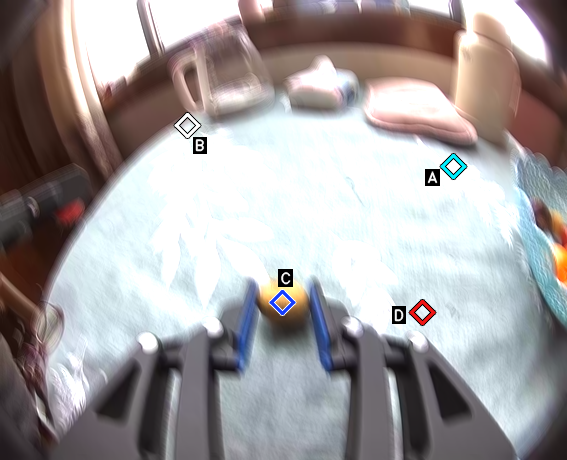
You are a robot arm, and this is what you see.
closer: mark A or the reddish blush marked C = reddish blush marked C
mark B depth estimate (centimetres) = 40
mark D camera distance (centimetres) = 11
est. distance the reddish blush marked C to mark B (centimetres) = 45
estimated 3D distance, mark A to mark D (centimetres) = 18
